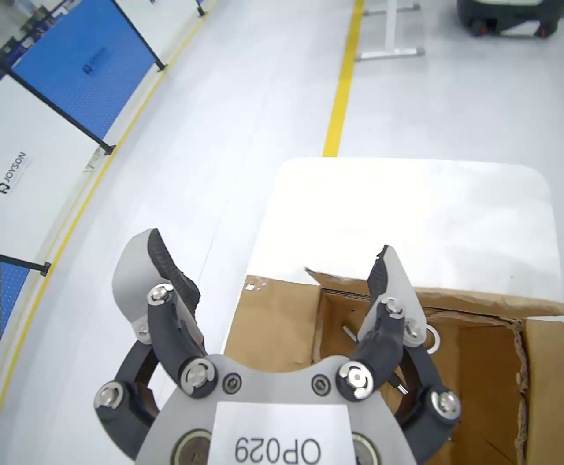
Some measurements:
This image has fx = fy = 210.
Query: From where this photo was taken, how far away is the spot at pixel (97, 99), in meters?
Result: The spot at pixel (97, 99) sits about 2.155 meters away.
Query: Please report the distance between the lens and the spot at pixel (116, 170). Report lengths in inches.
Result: 85.0 inches or so.
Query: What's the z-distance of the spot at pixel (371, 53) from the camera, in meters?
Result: The depth is 1.600 meters.
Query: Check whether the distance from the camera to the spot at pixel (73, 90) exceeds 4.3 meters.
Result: No
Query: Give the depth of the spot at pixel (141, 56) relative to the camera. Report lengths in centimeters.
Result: It's about 249.2 centimeters away.
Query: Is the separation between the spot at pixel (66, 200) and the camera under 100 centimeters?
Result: No
